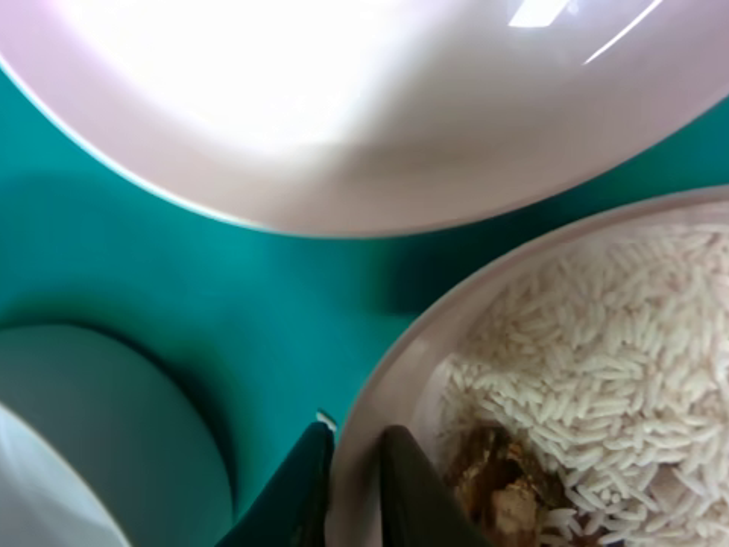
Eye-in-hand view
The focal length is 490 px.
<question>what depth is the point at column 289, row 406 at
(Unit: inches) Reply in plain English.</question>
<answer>Looking through the camera, the point at column 289, row 406 is about 5.4 in away.</answer>
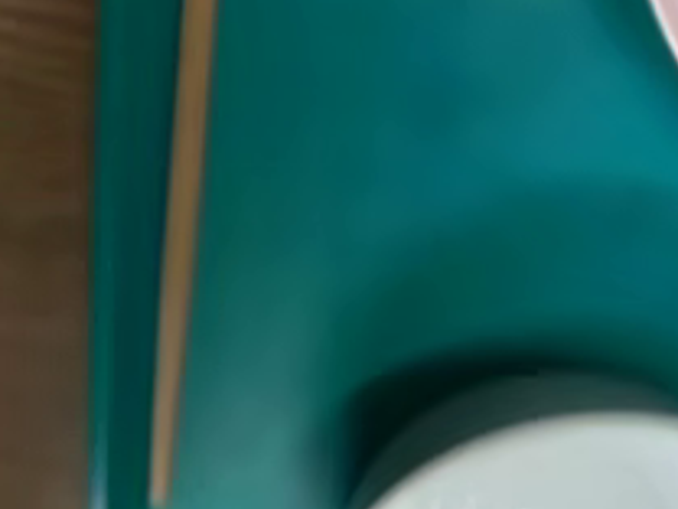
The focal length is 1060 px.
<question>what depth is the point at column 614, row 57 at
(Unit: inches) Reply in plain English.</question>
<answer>Looking through the camera, the point at column 614, row 57 is about 9.0 in away.</answer>
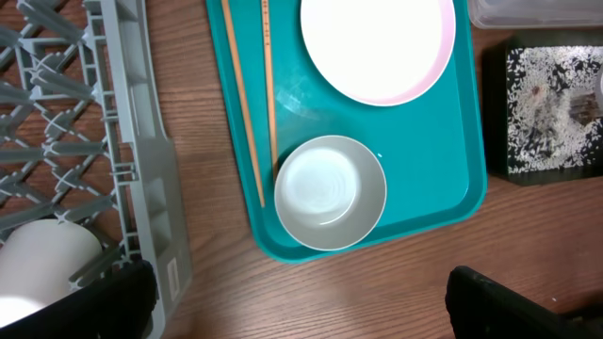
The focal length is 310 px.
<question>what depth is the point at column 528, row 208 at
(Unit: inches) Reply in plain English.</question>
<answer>Looking through the camera, the point at column 528, row 208 is about 16.8 in away.</answer>
